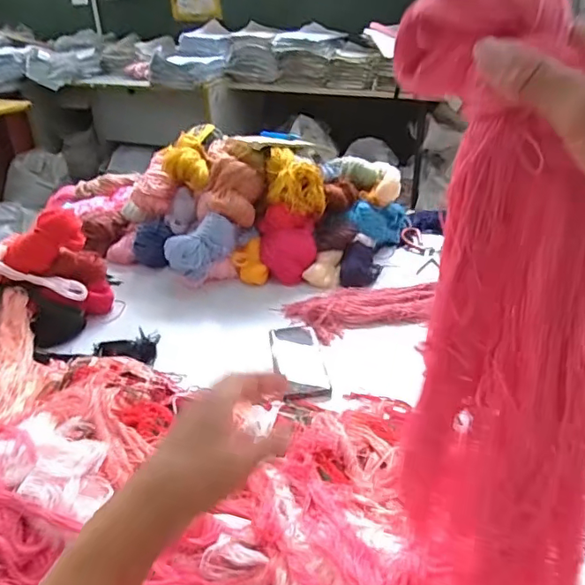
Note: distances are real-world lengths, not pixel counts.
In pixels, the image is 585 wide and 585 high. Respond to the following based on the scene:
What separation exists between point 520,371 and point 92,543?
26.2 centimetres

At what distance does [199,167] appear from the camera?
1063 millimetres

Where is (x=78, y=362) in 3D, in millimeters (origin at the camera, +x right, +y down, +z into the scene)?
(-320, 104, 806)

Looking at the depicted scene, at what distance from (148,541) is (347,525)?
0.257 metres

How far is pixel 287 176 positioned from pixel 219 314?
11.52 inches

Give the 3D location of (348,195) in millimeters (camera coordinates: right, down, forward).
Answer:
(116, -203, 1104)

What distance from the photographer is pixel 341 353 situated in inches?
33.52

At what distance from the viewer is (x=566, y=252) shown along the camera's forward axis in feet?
0.888

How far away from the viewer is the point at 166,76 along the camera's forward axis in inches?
103.62

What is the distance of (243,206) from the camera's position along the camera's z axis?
101.1 cm

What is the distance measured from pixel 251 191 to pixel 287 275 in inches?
7.02

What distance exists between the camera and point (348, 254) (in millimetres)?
1064

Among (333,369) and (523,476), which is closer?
(523,476)

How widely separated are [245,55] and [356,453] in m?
2.494

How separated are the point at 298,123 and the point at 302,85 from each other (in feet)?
0.616

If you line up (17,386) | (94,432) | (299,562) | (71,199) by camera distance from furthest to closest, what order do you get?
(71,199), (17,386), (94,432), (299,562)

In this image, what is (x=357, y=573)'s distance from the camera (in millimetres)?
469

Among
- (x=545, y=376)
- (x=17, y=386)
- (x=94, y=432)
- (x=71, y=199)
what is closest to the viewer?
(x=545, y=376)

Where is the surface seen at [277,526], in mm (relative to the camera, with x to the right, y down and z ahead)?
(-14, 229, 528)

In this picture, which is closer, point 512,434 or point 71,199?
point 512,434

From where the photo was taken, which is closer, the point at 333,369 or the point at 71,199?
the point at 333,369

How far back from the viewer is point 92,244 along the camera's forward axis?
112.7 cm

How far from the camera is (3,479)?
556mm
